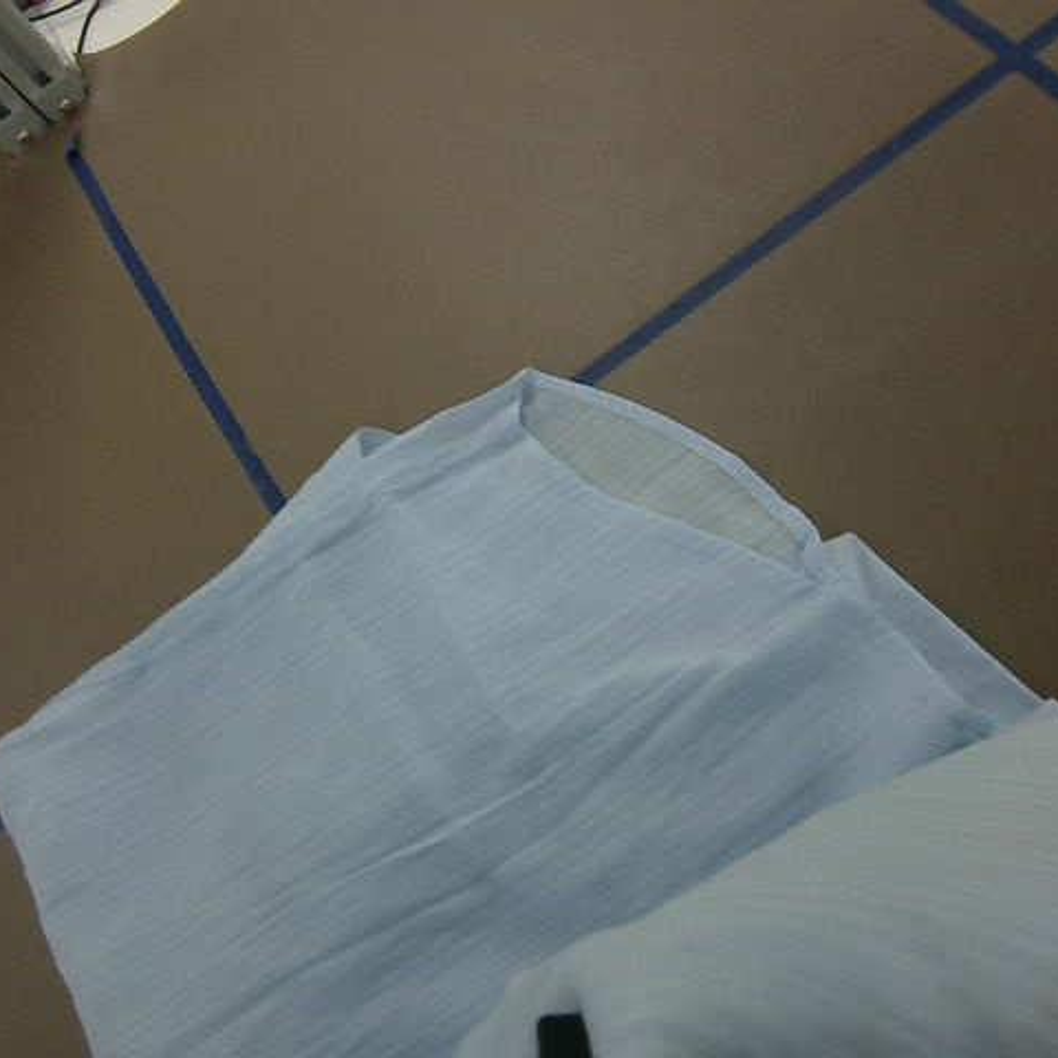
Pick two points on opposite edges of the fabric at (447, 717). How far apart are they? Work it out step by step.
Real size ≈ 36.6 cm
Edge pixels: (52, 942), (802, 517)
Size in the image = √((802 − 52)² + (942 − 517)²) = 862 px
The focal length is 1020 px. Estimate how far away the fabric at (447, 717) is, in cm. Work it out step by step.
Depth = focal length × real size ÷ size in the image = 1020 × 36.6 ÷ 862 = 43.3 cm
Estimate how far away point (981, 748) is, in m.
0.257
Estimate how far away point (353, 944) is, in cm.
40.1
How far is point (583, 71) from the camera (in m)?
0.528
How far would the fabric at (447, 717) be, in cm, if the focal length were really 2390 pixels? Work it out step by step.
Depth = focal length × real size ÷ size in the image = 2390 × 36.6 ÷ 862 = 101.5 cm
